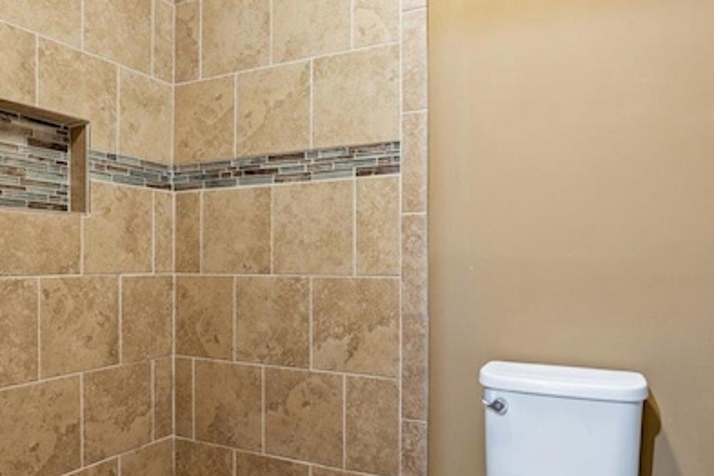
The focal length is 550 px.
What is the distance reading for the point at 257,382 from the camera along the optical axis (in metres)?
1.92

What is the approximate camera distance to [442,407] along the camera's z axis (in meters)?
1.71

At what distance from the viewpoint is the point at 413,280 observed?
1720 mm

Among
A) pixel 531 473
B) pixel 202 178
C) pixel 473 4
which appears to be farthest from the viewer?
pixel 202 178

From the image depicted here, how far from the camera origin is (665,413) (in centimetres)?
151

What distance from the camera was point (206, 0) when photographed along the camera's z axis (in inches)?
81.8

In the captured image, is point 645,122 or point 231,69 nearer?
point 645,122

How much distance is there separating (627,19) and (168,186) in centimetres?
158

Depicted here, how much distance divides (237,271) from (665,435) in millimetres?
1391

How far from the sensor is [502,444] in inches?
58.1

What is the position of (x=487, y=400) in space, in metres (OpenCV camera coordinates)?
(0.35, 0.44, 1.49)

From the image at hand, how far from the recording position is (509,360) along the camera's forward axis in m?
1.64

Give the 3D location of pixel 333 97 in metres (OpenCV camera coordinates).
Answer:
(-0.08, -0.46, 1.84)

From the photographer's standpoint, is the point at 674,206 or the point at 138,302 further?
the point at 138,302

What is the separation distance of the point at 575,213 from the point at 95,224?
148 centimetres

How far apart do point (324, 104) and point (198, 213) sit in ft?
2.07

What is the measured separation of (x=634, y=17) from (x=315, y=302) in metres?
1.22

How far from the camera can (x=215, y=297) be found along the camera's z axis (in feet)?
6.58

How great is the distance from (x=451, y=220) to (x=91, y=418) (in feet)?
4.36

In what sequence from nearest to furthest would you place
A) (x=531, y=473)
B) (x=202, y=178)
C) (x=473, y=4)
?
(x=531, y=473)
(x=473, y=4)
(x=202, y=178)

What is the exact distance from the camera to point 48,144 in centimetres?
172

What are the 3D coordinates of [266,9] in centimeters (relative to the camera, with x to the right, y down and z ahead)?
(-33, -80, 196)
